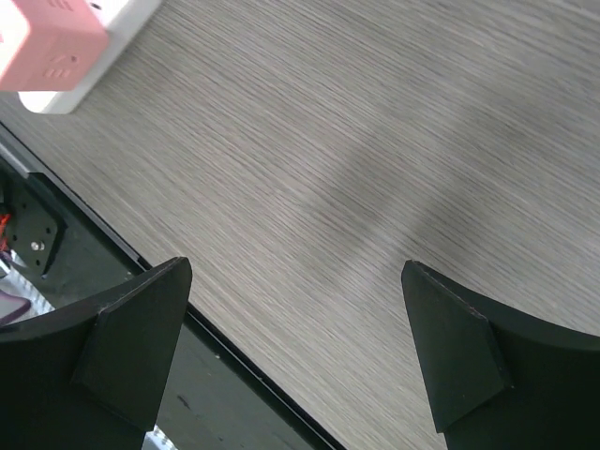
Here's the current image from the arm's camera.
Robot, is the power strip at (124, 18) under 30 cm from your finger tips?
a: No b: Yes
b

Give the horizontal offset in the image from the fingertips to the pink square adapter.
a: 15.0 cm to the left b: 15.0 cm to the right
a

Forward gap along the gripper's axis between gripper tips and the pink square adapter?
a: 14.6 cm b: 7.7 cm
a

